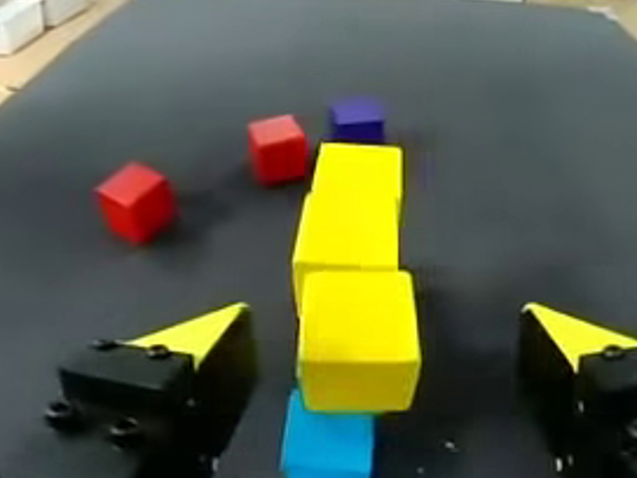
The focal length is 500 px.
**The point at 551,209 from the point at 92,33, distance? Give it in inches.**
roughly 20.7 in

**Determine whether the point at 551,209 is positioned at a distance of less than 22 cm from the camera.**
No

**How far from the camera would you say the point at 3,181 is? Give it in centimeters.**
31.6 cm or so.

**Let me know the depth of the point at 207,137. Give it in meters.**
0.350 m or so.

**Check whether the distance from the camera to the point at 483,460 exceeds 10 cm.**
Yes

